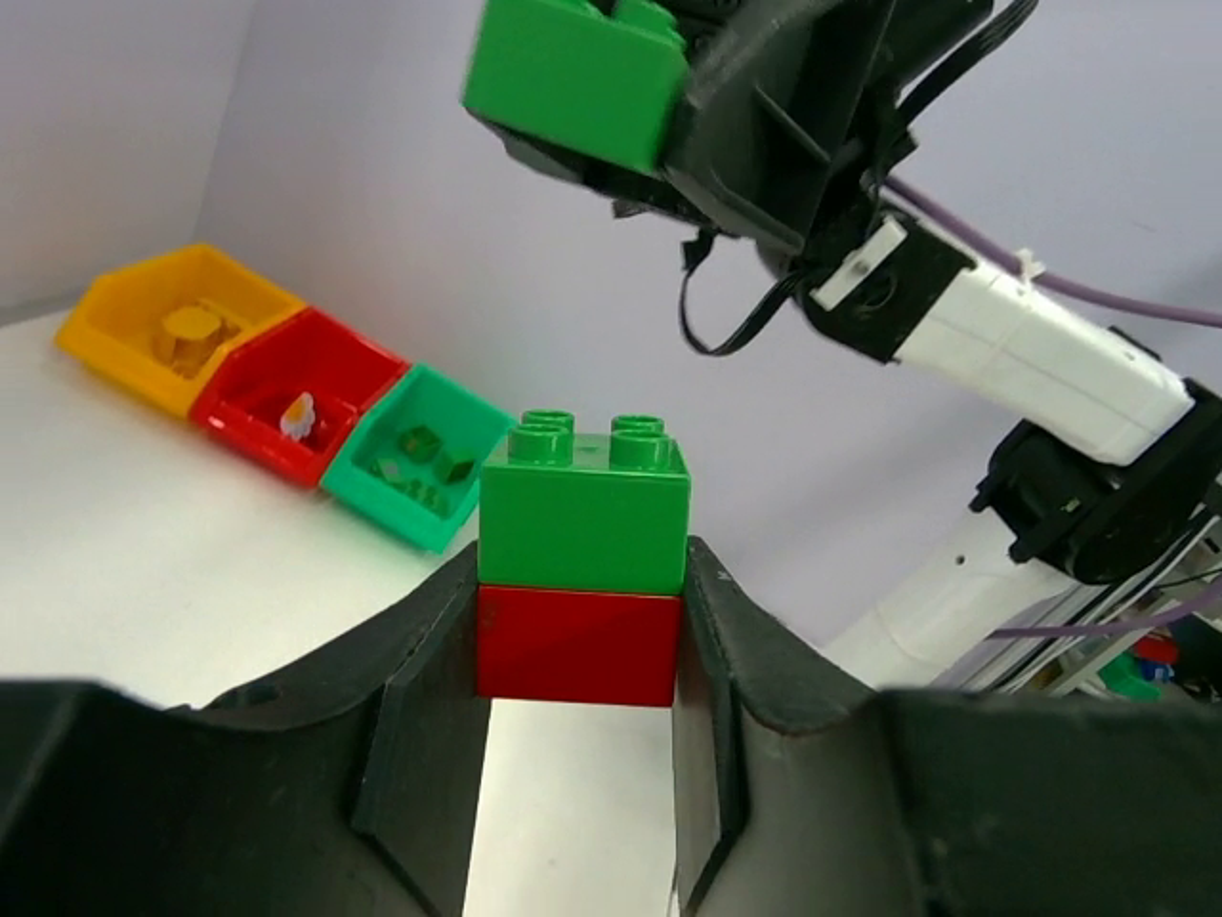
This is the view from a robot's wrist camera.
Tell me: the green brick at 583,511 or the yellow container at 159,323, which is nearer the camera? The green brick
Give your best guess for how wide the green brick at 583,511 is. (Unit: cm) 3.0 cm
